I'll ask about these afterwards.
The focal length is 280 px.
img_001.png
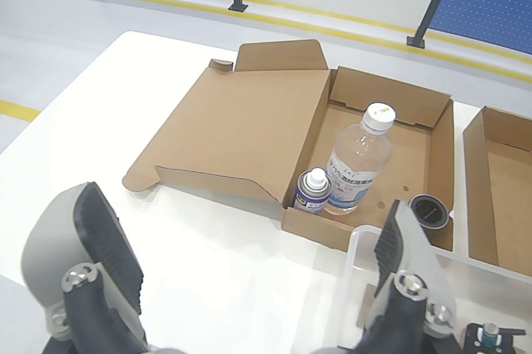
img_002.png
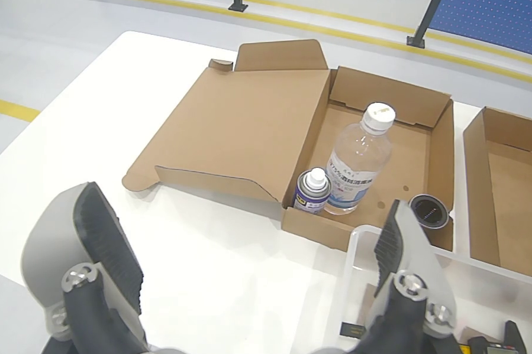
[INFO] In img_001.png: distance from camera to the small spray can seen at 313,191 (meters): 0.342
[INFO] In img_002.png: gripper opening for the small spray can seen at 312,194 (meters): 0.041
